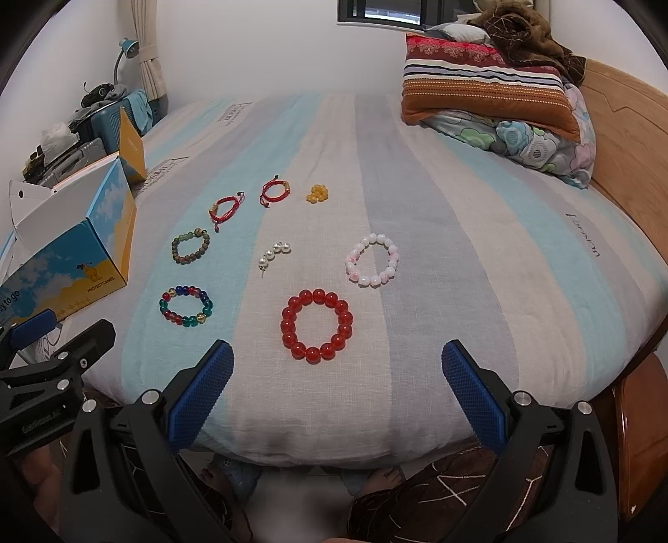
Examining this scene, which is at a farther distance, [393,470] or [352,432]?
[393,470]

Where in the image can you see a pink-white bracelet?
(373, 259)

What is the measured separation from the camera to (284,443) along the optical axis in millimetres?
200

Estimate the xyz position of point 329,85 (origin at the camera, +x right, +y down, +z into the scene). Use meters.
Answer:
(-0.055, -0.924, 1.029)

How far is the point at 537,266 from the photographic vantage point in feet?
1.010

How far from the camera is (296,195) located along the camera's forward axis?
1.318 feet

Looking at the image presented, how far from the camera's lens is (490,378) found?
0.076 m

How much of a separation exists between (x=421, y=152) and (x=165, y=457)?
729 mm

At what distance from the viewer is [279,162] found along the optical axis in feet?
1.689

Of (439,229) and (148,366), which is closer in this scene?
(148,366)

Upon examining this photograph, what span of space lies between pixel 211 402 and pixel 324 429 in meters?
0.148

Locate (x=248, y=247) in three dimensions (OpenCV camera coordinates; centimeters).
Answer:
(-11.8, -3.2, 31.4)

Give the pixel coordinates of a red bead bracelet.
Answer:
[316, 331]

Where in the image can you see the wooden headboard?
[626,138]

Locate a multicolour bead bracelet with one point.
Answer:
[186,306]

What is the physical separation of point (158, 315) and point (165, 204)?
0.869ft

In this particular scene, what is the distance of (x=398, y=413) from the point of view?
7.90 inches

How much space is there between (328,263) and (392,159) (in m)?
0.374

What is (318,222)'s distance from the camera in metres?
0.350

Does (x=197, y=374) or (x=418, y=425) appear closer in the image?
(x=197, y=374)

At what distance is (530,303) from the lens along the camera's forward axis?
0.264 metres
